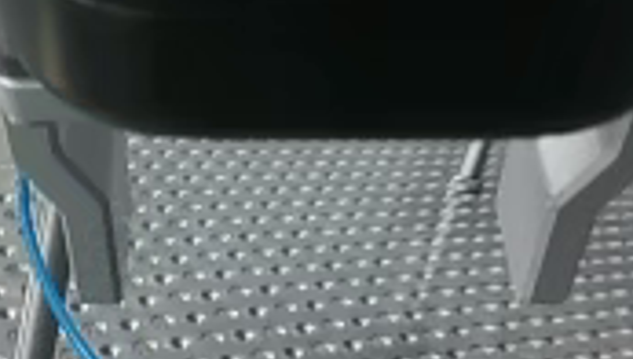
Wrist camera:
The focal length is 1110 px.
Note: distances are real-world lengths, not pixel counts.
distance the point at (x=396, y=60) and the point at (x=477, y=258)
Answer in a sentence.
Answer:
Between the point at (x=396, y=60) and the point at (x=477, y=258), the distance is 458 millimetres.
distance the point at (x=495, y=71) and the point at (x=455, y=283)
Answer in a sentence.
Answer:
Between the point at (x=495, y=71) and the point at (x=455, y=283), the distance is 425 millimetres.
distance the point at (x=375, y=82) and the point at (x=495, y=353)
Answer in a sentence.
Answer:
Between the point at (x=375, y=82) and the point at (x=495, y=353), the distance is 386 millimetres.
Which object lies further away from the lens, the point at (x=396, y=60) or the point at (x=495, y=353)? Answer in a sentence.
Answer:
Comparing the point at (x=396, y=60) with the point at (x=495, y=353), the object at greater depth is the point at (x=495, y=353).
